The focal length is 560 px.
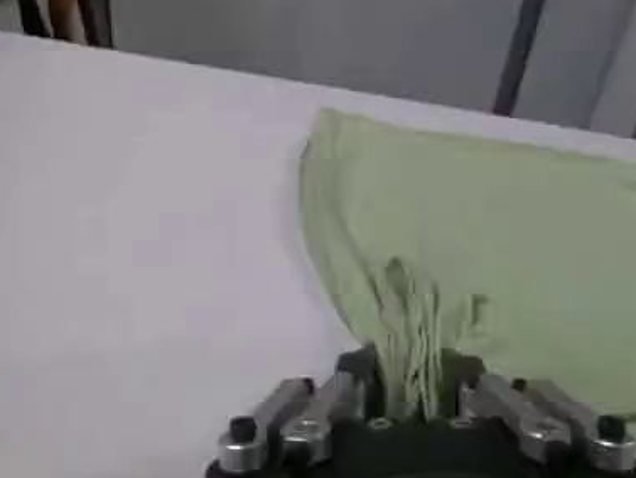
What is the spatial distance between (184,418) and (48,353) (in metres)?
0.057

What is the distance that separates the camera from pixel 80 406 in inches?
7.42

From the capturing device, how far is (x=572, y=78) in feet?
5.484

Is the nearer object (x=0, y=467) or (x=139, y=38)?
(x=0, y=467)

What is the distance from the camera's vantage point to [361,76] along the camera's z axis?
1749 millimetres

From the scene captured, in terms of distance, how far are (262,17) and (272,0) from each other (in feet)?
0.196

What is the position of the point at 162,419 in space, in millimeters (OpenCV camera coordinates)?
(-50, 59, 187)

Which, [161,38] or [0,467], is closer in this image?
[0,467]

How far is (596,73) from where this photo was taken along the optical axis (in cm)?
164.9

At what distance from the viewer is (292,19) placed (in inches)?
65.78

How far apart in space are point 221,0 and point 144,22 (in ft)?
0.824

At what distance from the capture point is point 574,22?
1.573 metres

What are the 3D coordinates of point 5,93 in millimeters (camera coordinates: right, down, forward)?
(-198, -93, 376)

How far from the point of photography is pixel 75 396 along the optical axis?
0.629ft

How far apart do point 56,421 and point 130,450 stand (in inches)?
1.04

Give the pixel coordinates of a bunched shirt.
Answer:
(594, 281)

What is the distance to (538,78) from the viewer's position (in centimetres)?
168.3
